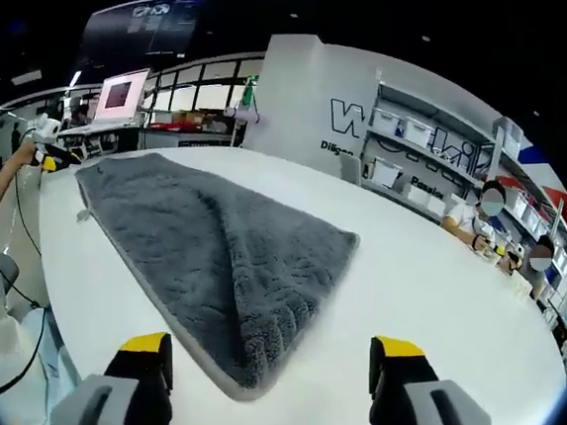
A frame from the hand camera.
Prompt: Estimate the distance between the camera and the spot at (271,114).
(A) 1.8 meters
(B) 2.8 meters
(C) 0.8 meters
(D) 1.2 meters
Response: B

Prompt: How far into the scene is the spot at (265,277), counting from the camera?
(A) 0.4 meters
(B) 1.1 meters
(C) 0.6 meters
(D) 0.2 meters
Response: D

Prompt: How far is the spot at (235,215) from me, looking through this camera?
(A) 0.2 meters
(B) 0.6 meters
(C) 0.3 meters
(D) 1.1 meters
Response: C

Prompt: What depth does the camera see the spot at (234,95) at?
(A) 5.1 meters
(B) 3.6 meters
Response: B

Prompt: How far are the spot at (357,71) and the spot at (271,114) from each other?
(A) 0.4 meters
(B) 1.4 meters
(C) 2.7 meters
(D) 0.7 meters
Response: B

Prompt: Which lies at the greater depth: the spot at (273,126) or the spot at (292,408)?
(A) the spot at (273,126)
(B) the spot at (292,408)
Response: A

Prompt: need distance the spot at (292,408) to the spot at (234,95)
(A) 1.2 meters
(B) 2.3 meters
(C) 0.6 meters
(D) 4.4 meters
Response: D

Prompt: Tell me how far it is between the spot at (273,126) and the spot at (265,277).
(A) 2.9 meters
(B) 4.3 meters
Response: A

